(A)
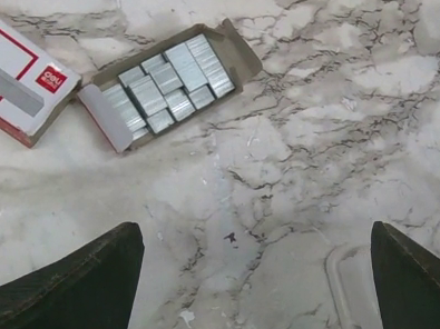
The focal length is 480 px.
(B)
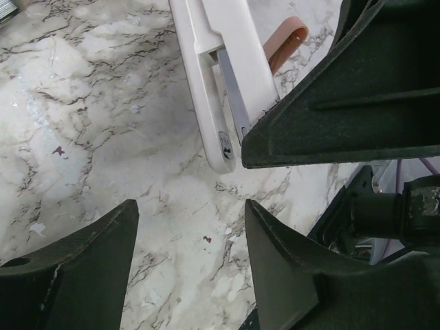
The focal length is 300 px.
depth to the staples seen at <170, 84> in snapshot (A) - 0.252 m
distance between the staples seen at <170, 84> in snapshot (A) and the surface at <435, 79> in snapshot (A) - 0.193 m
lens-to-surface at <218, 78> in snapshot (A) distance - 0.266 m
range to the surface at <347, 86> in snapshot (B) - 0.127 m
